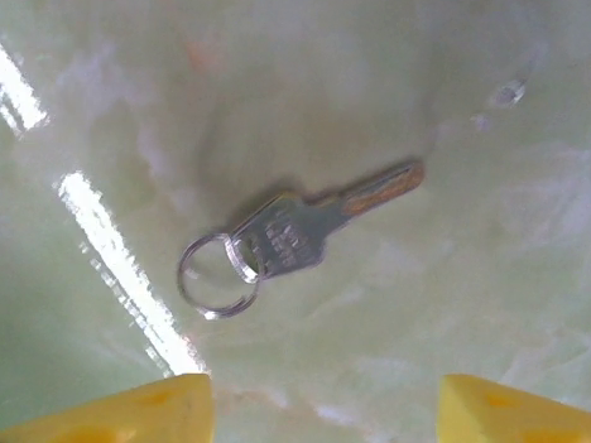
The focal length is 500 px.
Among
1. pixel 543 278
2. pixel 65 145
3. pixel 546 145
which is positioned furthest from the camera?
pixel 543 278

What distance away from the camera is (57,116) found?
10.6 cm

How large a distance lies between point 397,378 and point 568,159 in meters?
0.084

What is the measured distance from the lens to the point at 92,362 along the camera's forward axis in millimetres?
136

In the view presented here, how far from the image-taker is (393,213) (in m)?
0.131

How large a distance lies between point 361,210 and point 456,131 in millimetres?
31

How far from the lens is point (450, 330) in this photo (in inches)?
6.04

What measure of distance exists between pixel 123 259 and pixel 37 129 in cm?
3.6

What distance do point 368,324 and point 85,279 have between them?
0.256 ft

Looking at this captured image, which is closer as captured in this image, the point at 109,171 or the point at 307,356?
the point at 109,171

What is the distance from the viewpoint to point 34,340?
129 mm

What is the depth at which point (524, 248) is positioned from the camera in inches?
5.68

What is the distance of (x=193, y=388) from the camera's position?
0.276ft

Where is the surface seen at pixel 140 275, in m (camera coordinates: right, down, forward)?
(-0.039, 0.014, 0.126)

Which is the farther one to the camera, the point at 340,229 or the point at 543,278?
the point at 543,278

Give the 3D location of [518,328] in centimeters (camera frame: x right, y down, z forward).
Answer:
(7.3, 3.5, 15.8)

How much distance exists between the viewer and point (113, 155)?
11.2 centimetres
